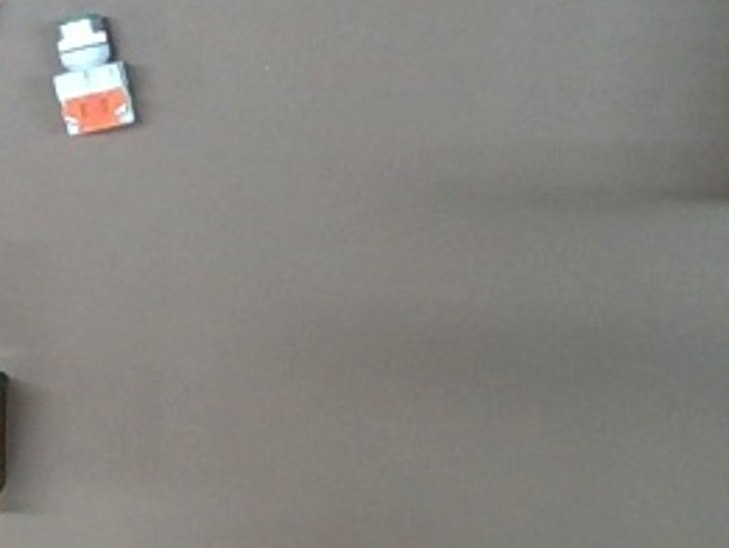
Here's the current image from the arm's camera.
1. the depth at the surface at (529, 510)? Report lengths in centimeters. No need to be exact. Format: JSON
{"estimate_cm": 68}
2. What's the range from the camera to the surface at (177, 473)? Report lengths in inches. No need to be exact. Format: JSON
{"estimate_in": 26}
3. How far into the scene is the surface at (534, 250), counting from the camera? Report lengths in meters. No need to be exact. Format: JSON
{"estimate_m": 0.65}
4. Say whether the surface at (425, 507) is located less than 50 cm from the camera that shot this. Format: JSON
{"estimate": false}
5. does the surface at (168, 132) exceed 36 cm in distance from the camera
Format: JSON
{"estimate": true}
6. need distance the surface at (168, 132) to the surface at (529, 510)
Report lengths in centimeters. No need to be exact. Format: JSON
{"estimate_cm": 31}
